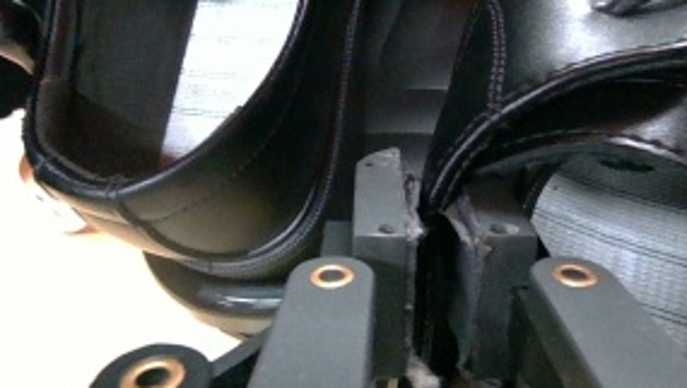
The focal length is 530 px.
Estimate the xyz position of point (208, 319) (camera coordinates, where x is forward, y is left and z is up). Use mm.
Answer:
(206, 51, -47)

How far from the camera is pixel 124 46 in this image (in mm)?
179

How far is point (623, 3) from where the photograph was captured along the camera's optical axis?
7.8 centimetres

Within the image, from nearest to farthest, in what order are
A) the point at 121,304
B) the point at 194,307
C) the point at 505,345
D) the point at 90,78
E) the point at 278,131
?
the point at 505,345 < the point at 278,131 < the point at 90,78 < the point at 194,307 < the point at 121,304

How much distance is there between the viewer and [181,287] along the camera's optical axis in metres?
0.206

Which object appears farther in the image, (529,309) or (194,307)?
(194,307)

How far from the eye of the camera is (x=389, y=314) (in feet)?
0.268

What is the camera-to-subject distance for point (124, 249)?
1.172 ft

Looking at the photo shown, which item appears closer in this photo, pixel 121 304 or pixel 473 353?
pixel 473 353

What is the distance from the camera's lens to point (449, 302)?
0.294 feet

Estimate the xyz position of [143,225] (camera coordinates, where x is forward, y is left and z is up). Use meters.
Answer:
(0.133, 0.049, -0.008)

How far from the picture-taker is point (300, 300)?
0.067 meters

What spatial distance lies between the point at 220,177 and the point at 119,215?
25mm

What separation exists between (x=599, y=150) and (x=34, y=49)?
0.520ft

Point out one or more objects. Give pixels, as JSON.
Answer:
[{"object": "black shoes", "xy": [232, 95]}]

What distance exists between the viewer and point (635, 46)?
0.073 m

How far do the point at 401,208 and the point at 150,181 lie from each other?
67 millimetres
